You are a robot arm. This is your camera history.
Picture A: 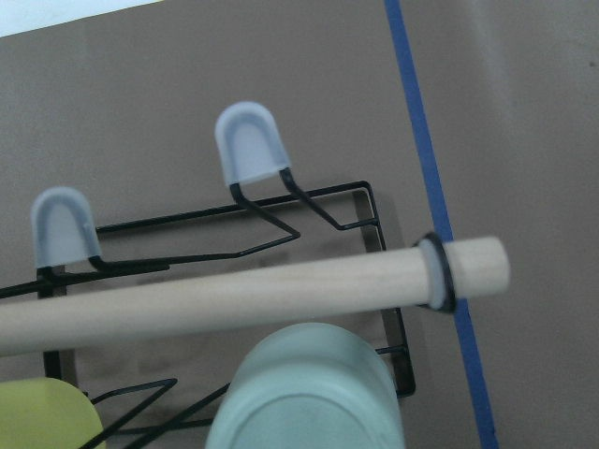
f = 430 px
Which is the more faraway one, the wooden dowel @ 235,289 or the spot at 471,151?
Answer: the spot at 471,151
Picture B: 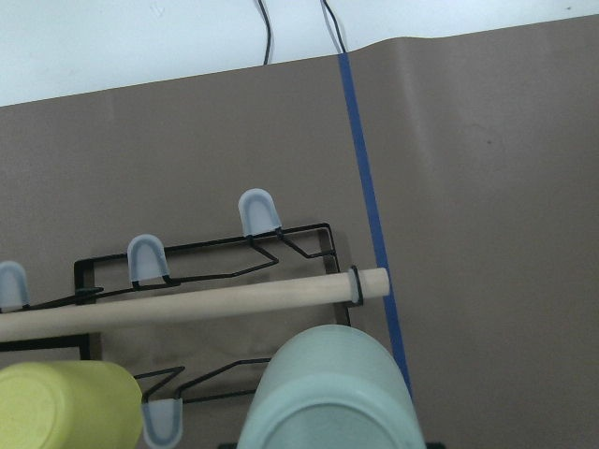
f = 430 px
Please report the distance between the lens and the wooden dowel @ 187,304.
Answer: approx. 207 mm
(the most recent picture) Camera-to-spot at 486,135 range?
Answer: approx. 408 mm
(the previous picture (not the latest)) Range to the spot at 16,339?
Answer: approx. 110 mm
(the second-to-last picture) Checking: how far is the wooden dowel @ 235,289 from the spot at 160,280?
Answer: approx. 203 mm
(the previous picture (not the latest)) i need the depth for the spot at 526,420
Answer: approx. 256 mm
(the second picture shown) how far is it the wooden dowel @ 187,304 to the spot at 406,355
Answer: approx. 229 mm
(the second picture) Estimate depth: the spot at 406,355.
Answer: approx. 370 mm
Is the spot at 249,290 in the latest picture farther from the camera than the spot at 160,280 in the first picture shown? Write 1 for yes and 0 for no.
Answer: 0
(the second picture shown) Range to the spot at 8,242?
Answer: approx. 401 mm
